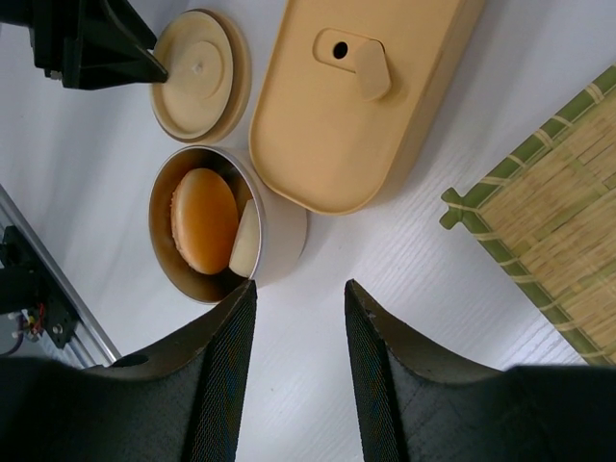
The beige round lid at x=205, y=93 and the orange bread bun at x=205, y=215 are 112mm apart.
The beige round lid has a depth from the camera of 323mm.
